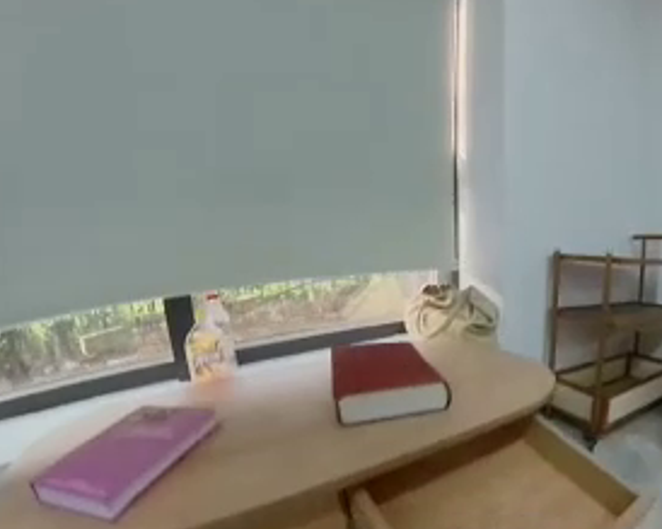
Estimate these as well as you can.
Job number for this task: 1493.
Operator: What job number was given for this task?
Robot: The job number is 1493.
Operator: From the camera, how far is the point at (378, 469)? Give it in cm. No need to be exact. Leave out the unit.
Robot: 38
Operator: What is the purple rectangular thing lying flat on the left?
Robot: A book
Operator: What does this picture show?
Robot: A wooden desk with an open drawer stands by a window with a lowered blind, with a purple book, a red book and a clear bottle near the window, and a wooden shelf cart off to the right.
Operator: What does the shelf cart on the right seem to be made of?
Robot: It seems to be made mostly of brown wood.
Operator: From the camera's point of view, which is nearer: the point at (626, 448) or the table at (269, 445)?
Robot: table at (269, 445)
Operator: Depth to the point at (291, 491), please. Give it in cm. No need to be exact. Leave out the unit.
Robot: 35
